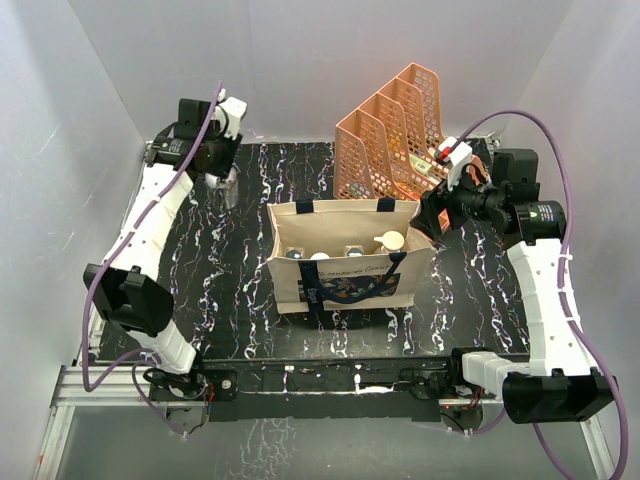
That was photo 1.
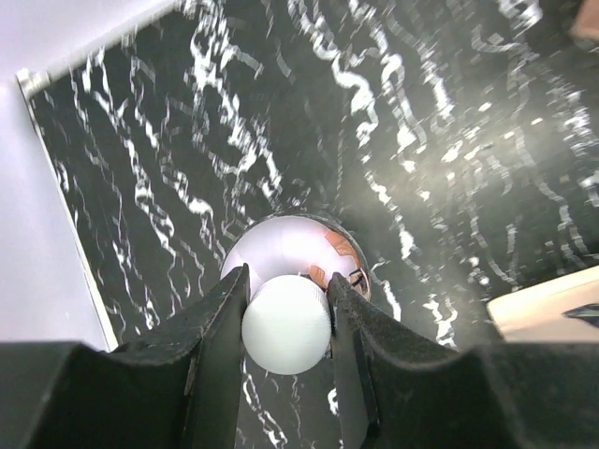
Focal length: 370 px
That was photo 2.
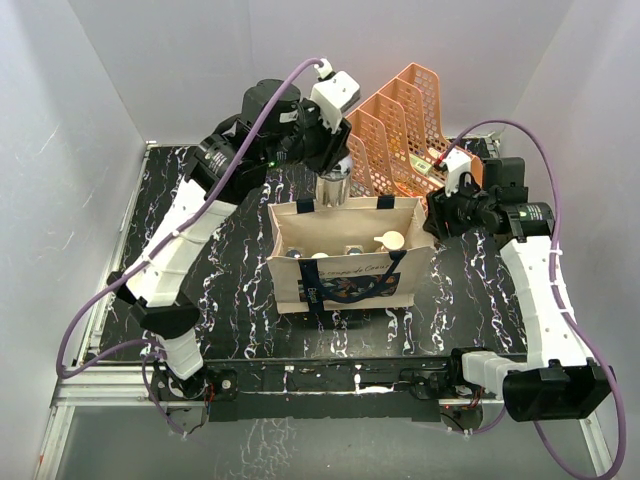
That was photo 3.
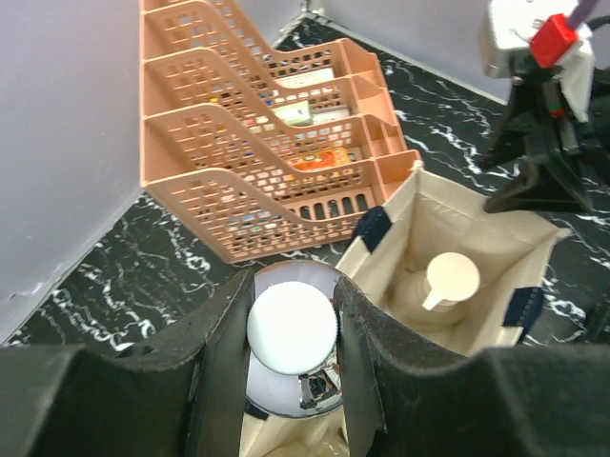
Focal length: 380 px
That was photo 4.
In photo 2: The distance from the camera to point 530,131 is 35.0 centimeters.
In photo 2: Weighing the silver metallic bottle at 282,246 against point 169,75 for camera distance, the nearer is the silver metallic bottle at 282,246.
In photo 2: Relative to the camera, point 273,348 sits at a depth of 12.2 centimeters.
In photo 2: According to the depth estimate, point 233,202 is 42.6 centimeters from the camera.
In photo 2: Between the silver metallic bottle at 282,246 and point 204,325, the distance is 8.0 centimeters.
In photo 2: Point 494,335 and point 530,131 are 20.4 centimeters apart.
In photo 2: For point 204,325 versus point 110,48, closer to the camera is point 204,325.
